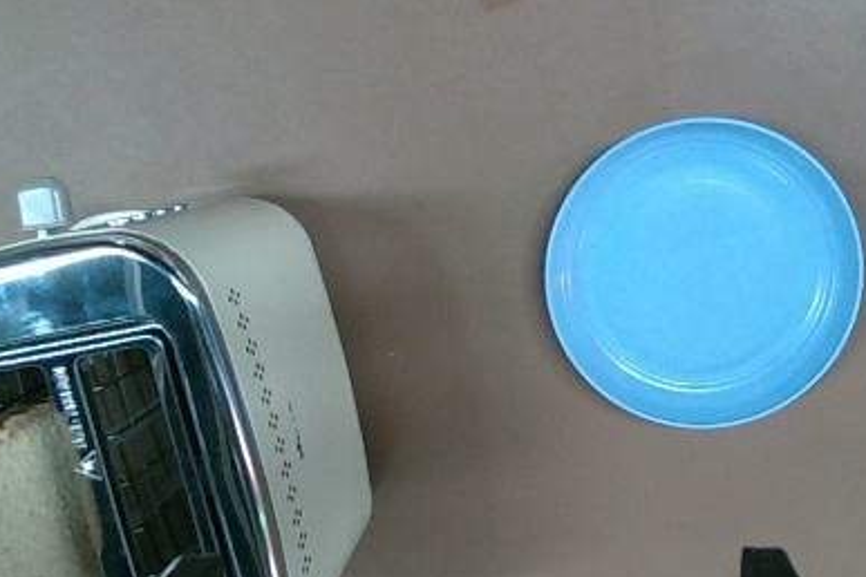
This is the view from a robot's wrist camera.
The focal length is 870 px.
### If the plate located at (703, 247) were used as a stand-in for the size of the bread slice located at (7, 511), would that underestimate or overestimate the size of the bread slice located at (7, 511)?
Overestimate

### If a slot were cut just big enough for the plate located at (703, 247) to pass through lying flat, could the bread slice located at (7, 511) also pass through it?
Yes

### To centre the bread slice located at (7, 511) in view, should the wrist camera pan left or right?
Left

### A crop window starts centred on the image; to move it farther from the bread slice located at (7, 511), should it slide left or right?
Right

